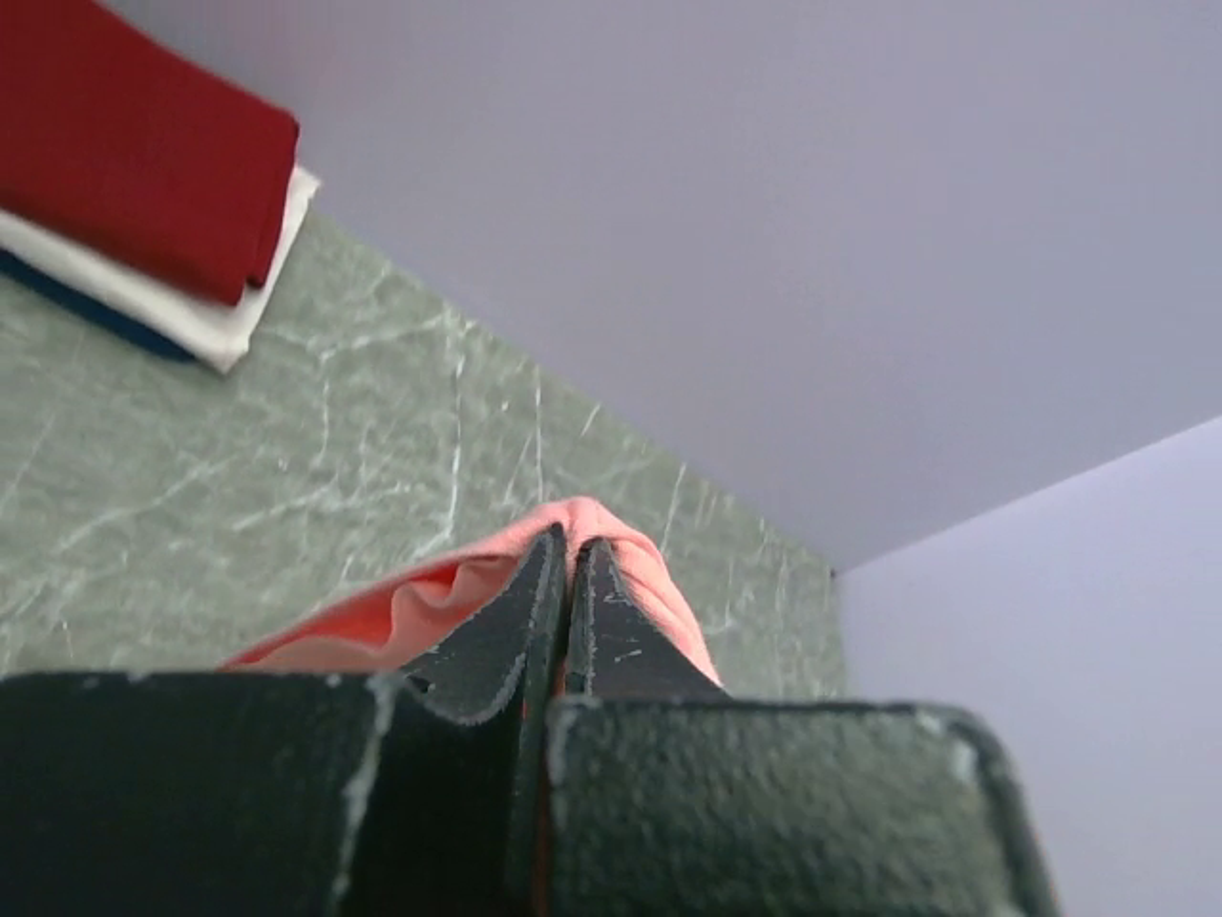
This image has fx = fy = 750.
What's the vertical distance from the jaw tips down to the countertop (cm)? Approx. 39.4 cm
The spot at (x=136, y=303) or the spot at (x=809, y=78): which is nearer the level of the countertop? The spot at (x=136, y=303)
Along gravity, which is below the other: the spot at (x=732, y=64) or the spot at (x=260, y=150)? The spot at (x=260, y=150)
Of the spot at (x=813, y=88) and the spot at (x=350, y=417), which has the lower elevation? The spot at (x=350, y=417)
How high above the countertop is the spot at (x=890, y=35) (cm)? Approx. 45.3 cm
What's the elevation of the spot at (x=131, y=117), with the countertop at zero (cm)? Approx. 6.9 cm
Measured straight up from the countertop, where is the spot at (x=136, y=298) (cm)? Approx. 4.6 cm
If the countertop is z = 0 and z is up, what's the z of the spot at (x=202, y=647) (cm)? Approx. 0.0 cm
